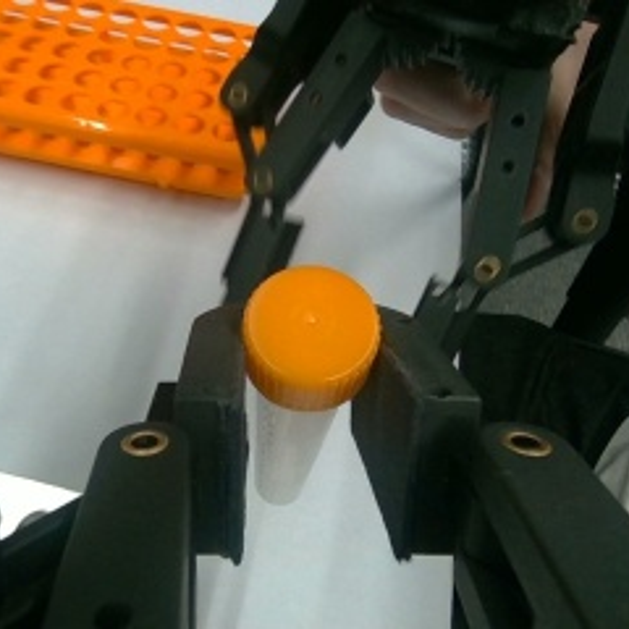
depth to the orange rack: 33.3 cm
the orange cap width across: 2.2 cm
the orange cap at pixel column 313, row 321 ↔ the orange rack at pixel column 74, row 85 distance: 29.6 cm
